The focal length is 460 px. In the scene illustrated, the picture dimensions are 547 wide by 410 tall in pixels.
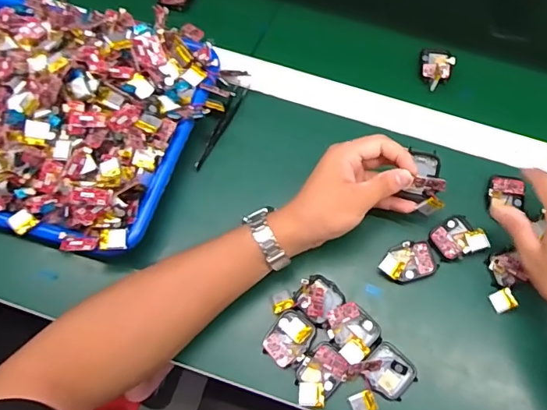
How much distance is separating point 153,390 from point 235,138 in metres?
0.770

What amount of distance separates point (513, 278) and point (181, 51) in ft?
1.348

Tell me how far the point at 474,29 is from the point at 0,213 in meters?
1.012

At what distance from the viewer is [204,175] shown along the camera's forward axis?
506 millimetres

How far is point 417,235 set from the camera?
0.444 metres

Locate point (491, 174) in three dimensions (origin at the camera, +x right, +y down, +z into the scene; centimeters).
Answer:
(22.6, -3.2, 44.6)

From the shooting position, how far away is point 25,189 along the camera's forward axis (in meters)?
0.459

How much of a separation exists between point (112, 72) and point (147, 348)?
25.9 centimetres

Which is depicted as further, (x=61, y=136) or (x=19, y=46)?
(x=19, y=46)

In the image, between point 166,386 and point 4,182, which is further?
point 166,386

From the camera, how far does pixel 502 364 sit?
0.388 meters

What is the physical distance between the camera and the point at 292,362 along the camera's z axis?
0.405m

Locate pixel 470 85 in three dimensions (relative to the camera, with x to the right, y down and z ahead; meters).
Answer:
(0.226, -0.138, 0.500)

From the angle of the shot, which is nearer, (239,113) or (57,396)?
(57,396)

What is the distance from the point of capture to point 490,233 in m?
0.421

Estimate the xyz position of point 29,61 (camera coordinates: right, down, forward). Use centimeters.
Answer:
(-22.4, -13.4, 48.3)

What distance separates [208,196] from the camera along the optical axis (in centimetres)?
51.0

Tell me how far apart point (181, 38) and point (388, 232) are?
0.300 m

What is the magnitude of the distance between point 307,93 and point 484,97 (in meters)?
0.203

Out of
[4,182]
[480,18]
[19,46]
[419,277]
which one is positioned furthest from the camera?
[480,18]

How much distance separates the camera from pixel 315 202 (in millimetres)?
398

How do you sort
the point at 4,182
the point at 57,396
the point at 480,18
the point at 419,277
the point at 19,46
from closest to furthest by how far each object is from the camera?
the point at 57,396 → the point at 419,277 → the point at 4,182 → the point at 19,46 → the point at 480,18

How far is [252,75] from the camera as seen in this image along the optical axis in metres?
0.535
